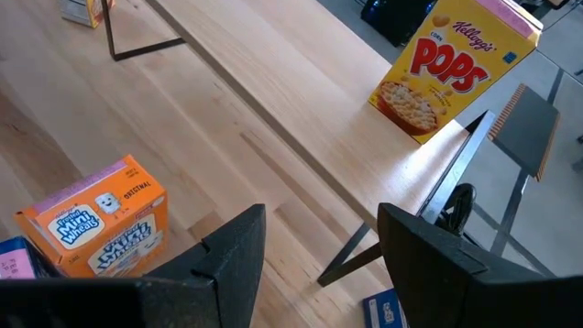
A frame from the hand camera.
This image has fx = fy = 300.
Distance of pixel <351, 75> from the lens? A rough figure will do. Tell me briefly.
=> From the viewpoint of this photo, pixel <351, 75> is 13 in away.
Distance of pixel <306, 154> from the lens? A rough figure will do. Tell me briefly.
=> From the viewpoint of this photo, pixel <306, 154> is 10 in away.
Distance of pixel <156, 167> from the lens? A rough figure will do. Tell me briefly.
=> From the viewpoint of this photo, pixel <156, 167> is 14 in away.
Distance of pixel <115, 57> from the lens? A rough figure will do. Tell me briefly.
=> From the viewpoint of this photo, pixel <115, 57> is 16 in away.
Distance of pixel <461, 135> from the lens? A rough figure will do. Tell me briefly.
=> From the viewpoint of this photo, pixel <461, 135> is 13 in away.
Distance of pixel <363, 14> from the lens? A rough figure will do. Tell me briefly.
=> From the viewpoint of this photo, pixel <363, 14> is 108 in away.
